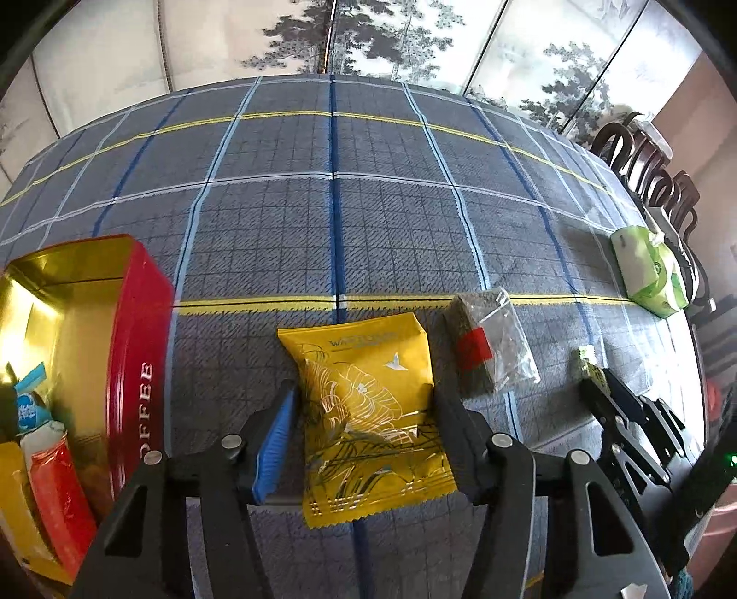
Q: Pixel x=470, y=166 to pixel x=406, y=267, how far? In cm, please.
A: 15.8
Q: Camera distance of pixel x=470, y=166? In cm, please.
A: 24.7
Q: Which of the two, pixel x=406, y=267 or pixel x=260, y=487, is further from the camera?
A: pixel x=406, y=267
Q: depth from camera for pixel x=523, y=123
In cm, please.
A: 34.9
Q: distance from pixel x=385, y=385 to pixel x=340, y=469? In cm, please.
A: 3.5
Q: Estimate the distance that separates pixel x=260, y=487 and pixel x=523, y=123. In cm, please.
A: 55.5
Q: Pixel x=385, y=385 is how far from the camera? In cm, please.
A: 10.3
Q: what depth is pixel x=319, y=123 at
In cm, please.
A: 23.4
